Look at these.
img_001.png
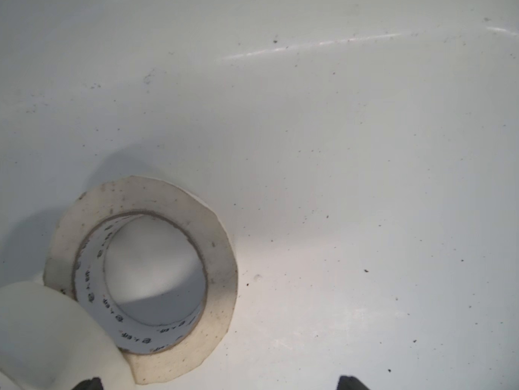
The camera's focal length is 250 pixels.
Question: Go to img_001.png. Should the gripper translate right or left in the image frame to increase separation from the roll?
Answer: Right.

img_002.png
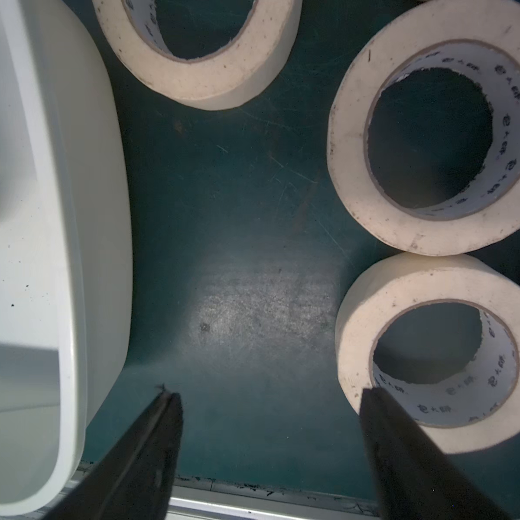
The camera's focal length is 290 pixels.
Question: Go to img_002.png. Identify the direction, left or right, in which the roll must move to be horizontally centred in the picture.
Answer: Left.

